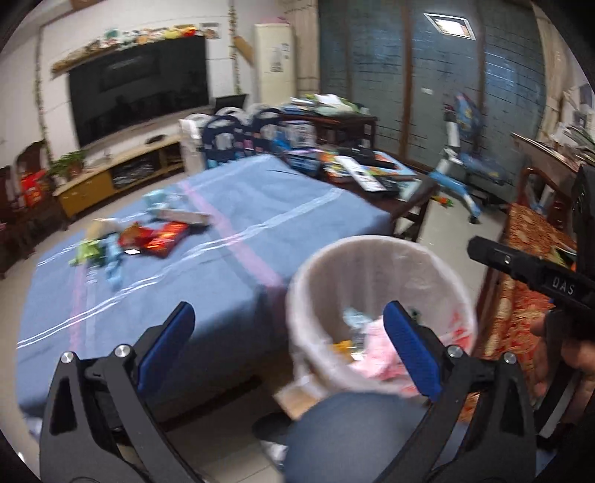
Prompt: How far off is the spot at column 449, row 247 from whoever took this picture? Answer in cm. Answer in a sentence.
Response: The estimated depth of the spot at column 449, row 247 from the camera is 107.1 cm.

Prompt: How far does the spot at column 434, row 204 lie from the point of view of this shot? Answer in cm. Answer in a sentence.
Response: The camera sees the spot at column 434, row 204 at a depth of 144.2 cm.

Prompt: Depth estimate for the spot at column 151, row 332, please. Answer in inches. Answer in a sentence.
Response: The spot at column 151, row 332 is at a depth of 3.0 in.

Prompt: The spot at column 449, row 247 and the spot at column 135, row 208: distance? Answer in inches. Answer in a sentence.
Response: Between the spot at column 449, row 247 and the spot at column 135, row 208, the distance is 58.1 in.

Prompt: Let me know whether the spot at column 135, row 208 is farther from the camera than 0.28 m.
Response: yes

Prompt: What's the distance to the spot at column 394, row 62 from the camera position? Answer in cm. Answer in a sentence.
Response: The distance between the lens and the spot at column 394, row 62 is 167.8 cm.

